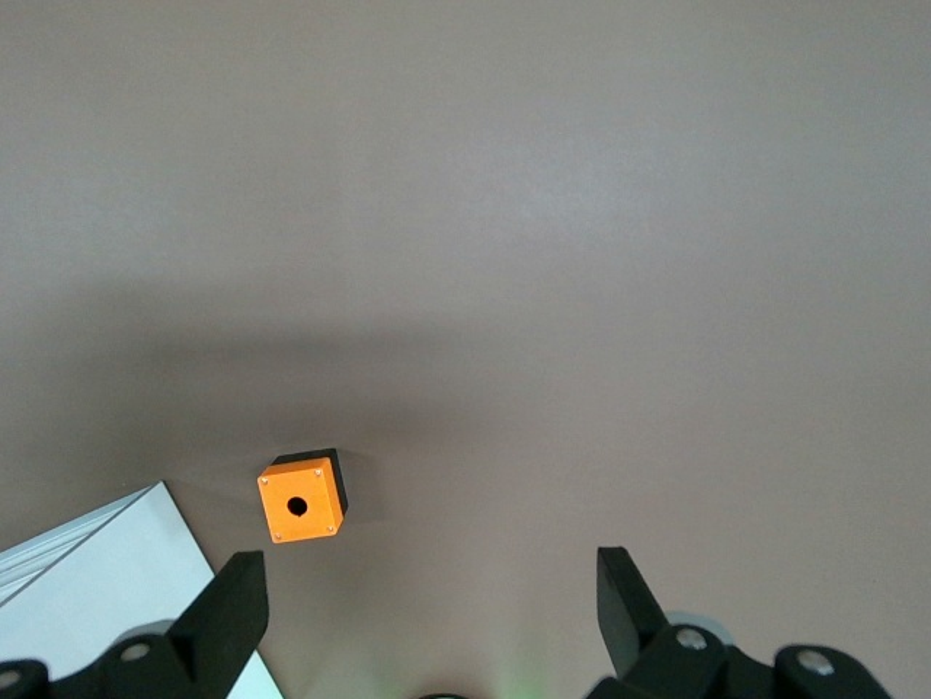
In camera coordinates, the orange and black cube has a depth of 59.8 centimeters.
